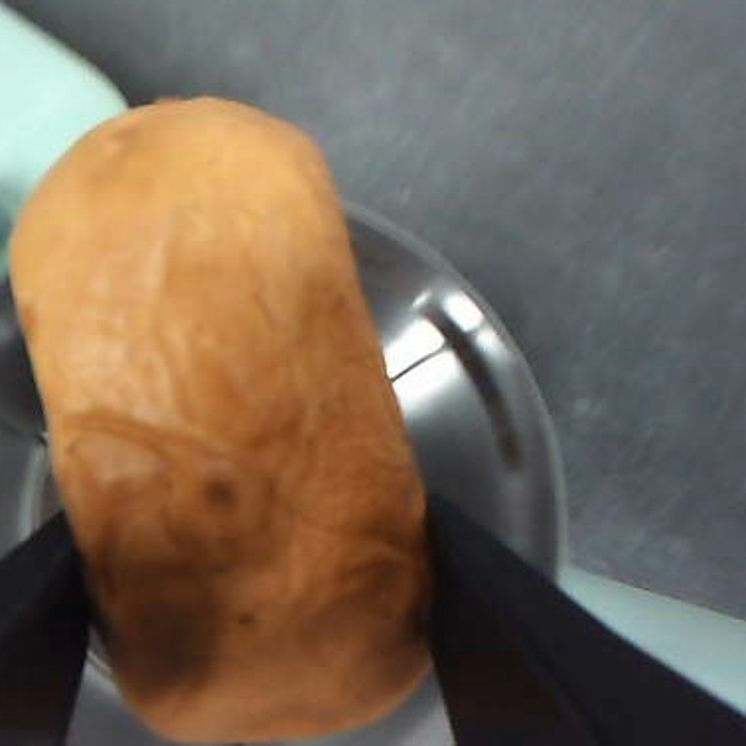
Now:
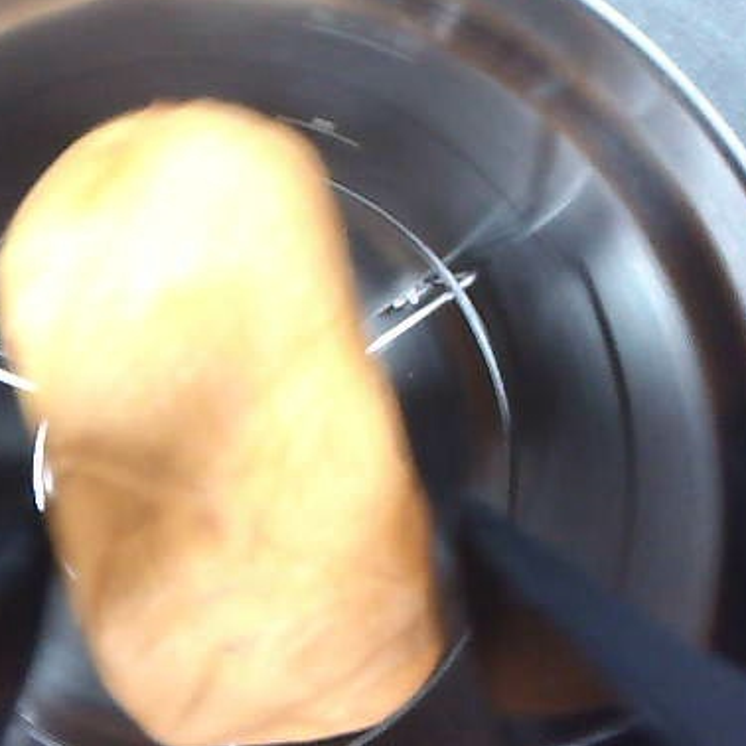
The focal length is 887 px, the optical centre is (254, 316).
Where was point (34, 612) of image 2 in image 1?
on the gripper
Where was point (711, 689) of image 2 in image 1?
on the gripper
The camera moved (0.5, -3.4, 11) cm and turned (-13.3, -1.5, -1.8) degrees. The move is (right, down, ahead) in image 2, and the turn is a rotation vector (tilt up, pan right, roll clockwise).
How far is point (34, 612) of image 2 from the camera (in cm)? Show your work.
In image 1: it moves with the camera, so can't triangulate
Depth by eye ≈ 11.3 cm
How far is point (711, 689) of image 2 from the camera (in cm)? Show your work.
In image 1: it moves with the camera, so can't triangulate
Depth by eye ≈ 7.6 cm
